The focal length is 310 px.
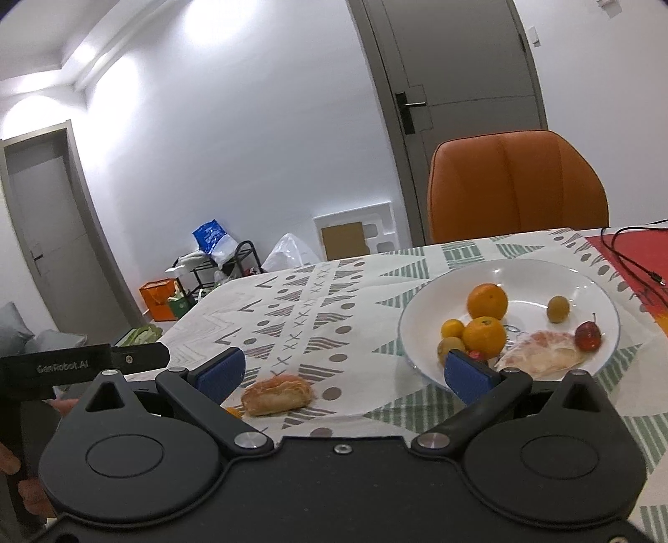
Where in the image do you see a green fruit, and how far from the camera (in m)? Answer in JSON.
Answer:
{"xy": [558, 309], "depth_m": 0.244}

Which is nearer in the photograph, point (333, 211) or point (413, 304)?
point (413, 304)

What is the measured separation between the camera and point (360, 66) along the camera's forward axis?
1.37 m

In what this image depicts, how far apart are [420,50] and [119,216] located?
2.57 m

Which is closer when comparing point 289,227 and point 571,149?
point 571,149

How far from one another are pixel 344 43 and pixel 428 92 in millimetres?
521

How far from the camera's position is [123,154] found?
73.79 inches

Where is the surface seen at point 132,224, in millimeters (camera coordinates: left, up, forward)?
(1757, 432, 2143)

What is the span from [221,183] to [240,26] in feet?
3.41

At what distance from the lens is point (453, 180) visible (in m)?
0.64

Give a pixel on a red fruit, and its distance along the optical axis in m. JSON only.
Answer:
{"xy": [588, 336], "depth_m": 0.189}

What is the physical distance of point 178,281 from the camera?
6.644ft

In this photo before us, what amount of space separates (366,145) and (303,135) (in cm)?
35.9

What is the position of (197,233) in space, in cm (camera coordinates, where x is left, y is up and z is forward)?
(90.5, 26.2, 177.8)

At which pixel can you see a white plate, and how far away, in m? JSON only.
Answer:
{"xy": [593, 288], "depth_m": 0.229}

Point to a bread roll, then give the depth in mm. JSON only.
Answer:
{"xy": [277, 395], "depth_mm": 267}

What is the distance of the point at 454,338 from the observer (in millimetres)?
254

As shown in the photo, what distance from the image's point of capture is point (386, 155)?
156.3 centimetres

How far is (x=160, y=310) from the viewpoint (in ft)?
7.50

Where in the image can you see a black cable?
(631, 259)

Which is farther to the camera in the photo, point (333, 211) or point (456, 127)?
point (333, 211)

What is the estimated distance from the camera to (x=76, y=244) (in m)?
1.88
